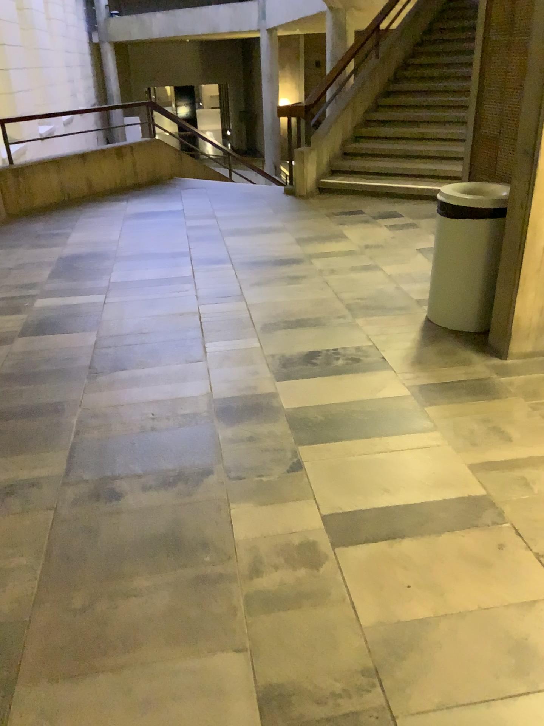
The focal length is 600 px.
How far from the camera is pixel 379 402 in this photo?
2.68 metres

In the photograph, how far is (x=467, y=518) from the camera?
2.00 meters

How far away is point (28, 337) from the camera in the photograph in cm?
348

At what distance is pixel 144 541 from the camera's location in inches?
77.0

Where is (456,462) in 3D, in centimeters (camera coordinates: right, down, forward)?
(70, 41, 228)

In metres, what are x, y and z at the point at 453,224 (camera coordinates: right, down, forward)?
(0.96, -0.69, 3.16)

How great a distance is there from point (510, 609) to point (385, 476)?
2.14 feet

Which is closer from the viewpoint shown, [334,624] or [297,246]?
[334,624]

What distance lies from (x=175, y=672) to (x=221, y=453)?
0.95 metres

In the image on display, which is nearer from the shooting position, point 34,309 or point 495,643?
point 495,643

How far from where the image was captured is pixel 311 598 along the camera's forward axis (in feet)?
5.65

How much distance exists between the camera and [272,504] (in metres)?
2.09

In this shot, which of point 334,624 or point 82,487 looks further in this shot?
point 82,487

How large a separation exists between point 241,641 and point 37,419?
1.51m

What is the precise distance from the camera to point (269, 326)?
3.50 meters

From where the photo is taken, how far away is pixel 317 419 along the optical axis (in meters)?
2.57

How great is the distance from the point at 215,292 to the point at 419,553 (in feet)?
8.35

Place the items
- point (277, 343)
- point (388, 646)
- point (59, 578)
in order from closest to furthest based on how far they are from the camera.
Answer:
point (388, 646)
point (59, 578)
point (277, 343)

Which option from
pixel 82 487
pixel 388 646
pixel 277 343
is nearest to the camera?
pixel 388 646

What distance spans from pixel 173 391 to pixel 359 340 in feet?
3.54

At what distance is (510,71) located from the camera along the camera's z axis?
3.17 m

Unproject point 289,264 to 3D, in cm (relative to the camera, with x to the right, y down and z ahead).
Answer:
(14, -68, 450)

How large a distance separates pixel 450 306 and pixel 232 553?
6.66 feet
